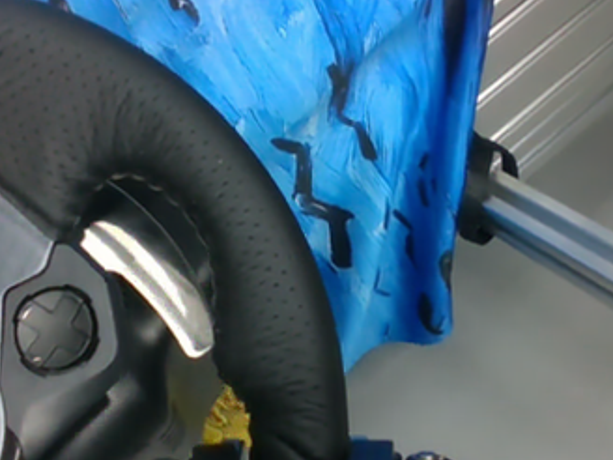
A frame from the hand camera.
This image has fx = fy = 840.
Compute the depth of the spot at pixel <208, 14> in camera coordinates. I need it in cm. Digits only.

41.4

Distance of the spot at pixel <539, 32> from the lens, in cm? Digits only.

62.4

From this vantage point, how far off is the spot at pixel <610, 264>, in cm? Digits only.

49.7

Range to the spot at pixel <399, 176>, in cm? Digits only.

54.8

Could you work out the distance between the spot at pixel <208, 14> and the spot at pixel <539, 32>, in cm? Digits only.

30.7

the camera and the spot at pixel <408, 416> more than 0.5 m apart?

Yes

